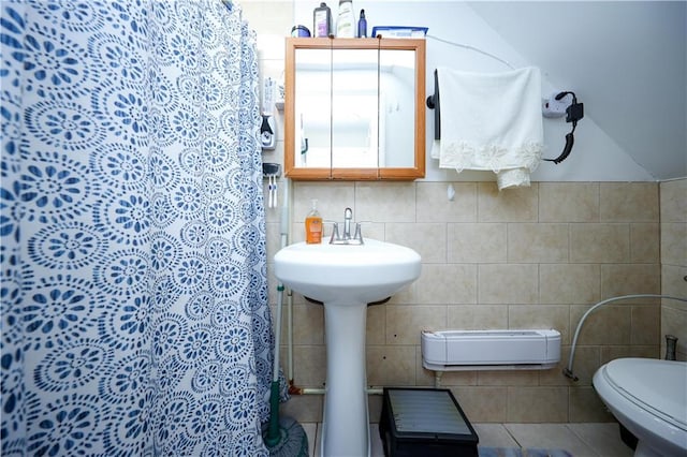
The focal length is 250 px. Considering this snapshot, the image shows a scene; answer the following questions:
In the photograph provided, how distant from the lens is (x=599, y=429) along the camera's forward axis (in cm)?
107

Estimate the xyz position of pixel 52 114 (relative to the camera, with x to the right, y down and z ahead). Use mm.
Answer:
(-482, -189, 408)

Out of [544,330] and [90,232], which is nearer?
[90,232]

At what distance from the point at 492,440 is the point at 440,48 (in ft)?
5.55

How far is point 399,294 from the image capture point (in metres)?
1.11

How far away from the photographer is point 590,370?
3.67 feet

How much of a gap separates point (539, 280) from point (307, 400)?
1.18 metres

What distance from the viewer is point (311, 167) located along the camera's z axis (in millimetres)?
1046

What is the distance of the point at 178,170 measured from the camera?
637 millimetres

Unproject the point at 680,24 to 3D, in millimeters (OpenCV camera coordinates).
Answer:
(1209, -735, 886)

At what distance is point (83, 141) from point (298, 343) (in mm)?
988

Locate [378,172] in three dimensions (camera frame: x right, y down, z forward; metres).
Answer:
(0.15, -0.24, 1.05)

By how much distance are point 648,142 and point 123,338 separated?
1.91 metres

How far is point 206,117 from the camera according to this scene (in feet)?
2.37

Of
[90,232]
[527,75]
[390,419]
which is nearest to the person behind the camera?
[90,232]

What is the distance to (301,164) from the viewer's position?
1062mm

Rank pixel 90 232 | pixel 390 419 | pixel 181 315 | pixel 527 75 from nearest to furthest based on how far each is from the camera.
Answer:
pixel 90 232 < pixel 181 315 < pixel 390 419 < pixel 527 75

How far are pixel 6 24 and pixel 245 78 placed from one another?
682mm

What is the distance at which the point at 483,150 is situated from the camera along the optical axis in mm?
1016

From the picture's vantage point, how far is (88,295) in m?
0.43

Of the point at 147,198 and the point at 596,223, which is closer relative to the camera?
the point at 147,198

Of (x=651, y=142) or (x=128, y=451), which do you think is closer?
(x=128, y=451)

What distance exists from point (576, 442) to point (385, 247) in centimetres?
115
